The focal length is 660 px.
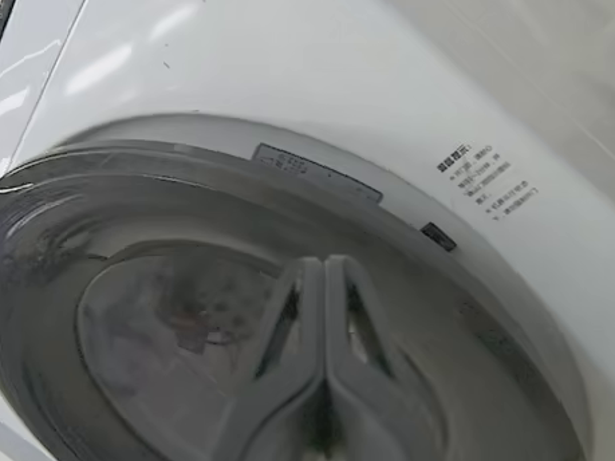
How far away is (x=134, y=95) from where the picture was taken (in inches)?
14.73

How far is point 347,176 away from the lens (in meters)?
0.339

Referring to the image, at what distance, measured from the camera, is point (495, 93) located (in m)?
0.309

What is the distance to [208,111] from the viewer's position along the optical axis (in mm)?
367

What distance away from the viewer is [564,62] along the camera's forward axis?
391 millimetres

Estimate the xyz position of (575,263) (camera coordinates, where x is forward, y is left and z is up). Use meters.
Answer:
(0.345, -0.139, -0.017)

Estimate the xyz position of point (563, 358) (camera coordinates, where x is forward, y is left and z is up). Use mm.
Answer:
(365, -139, -69)

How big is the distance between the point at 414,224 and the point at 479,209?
3.6 centimetres

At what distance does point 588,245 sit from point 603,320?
0.050m

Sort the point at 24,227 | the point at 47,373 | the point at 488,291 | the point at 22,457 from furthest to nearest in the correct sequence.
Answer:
the point at 22,457 > the point at 47,373 > the point at 24,227 > the point at 488,291

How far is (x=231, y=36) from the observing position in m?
0.332

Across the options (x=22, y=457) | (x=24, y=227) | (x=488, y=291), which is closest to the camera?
(x=488, y=291)

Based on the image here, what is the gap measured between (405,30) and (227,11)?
0.301 feet

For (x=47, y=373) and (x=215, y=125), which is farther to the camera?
(x=47, y=373)

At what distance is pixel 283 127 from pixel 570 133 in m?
0.149

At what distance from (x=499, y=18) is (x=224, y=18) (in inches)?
6.17

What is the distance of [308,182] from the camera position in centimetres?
32.8

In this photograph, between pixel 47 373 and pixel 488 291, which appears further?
pixel 47 373

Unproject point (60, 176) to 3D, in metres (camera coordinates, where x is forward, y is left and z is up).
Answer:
(0.362, 0.137, 0.030)

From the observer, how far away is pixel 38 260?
0.425m

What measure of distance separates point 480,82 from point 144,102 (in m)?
0.189

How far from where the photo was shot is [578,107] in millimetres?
361

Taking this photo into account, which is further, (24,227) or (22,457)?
(22,457)
